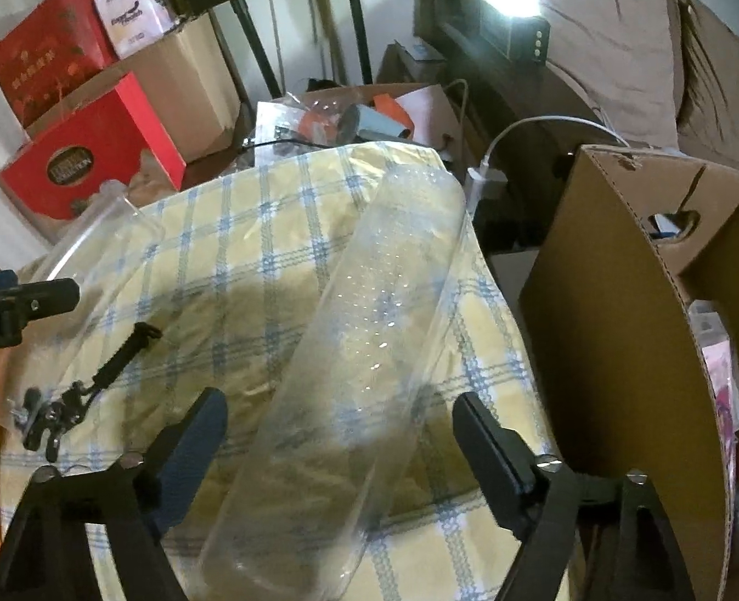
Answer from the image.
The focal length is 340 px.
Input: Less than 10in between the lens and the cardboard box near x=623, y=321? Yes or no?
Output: Yes
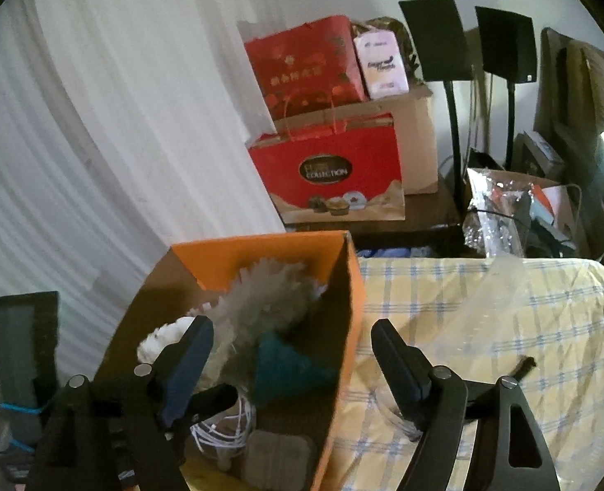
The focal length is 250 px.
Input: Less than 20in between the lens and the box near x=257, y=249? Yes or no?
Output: Yes
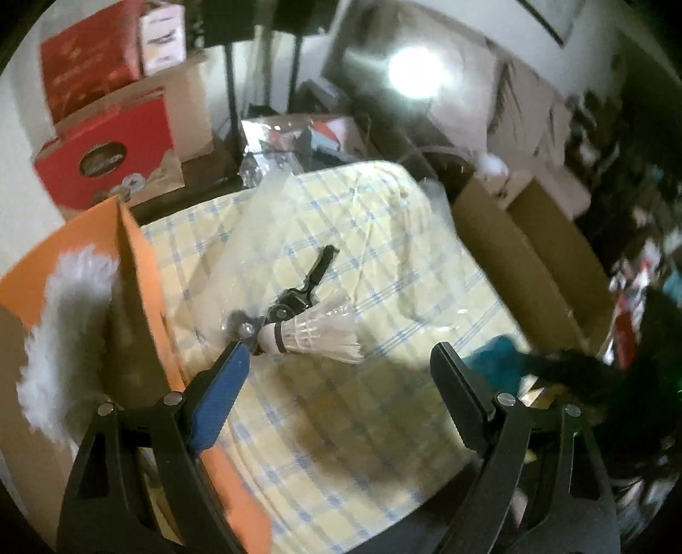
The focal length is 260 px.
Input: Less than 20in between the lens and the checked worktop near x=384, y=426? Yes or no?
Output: Yes
